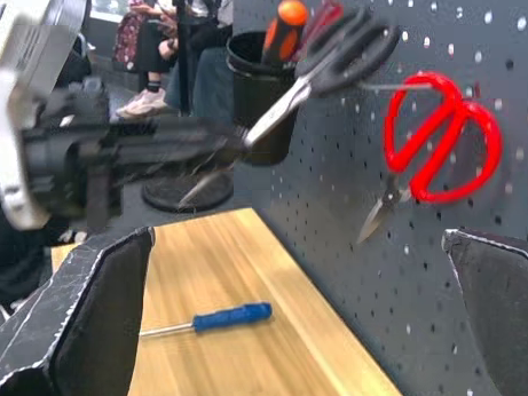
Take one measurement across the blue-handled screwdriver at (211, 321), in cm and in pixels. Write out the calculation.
Actual size ≈ 13.6 cm
Edge pixels: (146, 336), (271, 309)
Apparent size = √((271 - 146)² + (336 - 309)²) = 128 px
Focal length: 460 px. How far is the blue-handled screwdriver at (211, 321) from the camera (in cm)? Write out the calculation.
Distance from the camera = focal length · actual size / apparent size = 460 · 13.6 / 128 = 48.9 cm
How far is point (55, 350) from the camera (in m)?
0.06
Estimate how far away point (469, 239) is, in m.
0.10
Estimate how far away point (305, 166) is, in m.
0.55
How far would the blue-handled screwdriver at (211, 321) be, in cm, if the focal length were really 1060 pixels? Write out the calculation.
Distance from the camera = focal length · actual size / apparent size = 1060 · 13.6 / 128 = 112.6 cm
